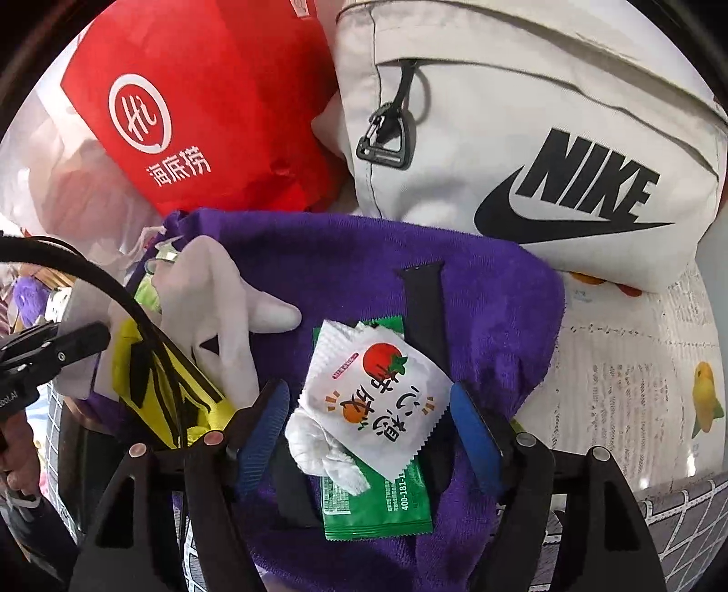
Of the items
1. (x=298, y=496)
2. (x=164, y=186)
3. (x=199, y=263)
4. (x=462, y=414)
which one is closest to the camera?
(x=462, y=414)

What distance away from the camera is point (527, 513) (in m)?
0.044

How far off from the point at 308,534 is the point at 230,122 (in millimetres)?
248

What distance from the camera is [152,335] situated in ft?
0.415

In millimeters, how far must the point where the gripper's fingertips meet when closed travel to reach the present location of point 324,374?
27

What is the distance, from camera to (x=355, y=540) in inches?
4.15

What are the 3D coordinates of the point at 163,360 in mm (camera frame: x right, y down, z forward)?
(-116, 28, 124)

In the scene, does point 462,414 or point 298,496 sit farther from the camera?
point 298,496

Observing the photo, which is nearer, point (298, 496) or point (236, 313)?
point (298, 496)

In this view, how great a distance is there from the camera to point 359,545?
0.341 ft

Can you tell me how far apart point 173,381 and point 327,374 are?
8.8 cm

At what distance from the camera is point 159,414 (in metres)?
0.132

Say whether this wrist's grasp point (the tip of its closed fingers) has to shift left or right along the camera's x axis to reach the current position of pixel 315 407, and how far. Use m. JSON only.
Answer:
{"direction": "left", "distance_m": 0.028}

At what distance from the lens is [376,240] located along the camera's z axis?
17.4 centimetres

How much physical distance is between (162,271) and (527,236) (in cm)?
22.3

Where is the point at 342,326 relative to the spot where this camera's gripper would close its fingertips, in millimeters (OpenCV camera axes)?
(-17, -27, 28)

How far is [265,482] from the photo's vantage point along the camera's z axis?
13.2 cm

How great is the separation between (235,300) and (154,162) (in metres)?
0.171

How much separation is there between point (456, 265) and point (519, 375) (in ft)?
0.250

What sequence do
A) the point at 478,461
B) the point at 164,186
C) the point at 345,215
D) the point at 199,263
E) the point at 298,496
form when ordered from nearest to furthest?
1. the point at 478,461
2. the point at 298,496
3. the point at 199,263
4. the point at 345,215
5. the point at 164,186

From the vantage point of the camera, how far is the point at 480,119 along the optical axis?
0.349 feet

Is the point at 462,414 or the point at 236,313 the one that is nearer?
the point at 462,414

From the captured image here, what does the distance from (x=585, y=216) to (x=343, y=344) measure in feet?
0.511

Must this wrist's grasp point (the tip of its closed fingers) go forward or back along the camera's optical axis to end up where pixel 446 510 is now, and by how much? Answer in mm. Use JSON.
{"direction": "back", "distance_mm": 26}

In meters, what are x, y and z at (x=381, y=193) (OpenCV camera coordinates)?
(0.007, -0.071, 0.161)

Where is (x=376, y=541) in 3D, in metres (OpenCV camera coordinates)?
(0.003, 0.115, 0.104)

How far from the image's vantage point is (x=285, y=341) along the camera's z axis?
0.568 ft
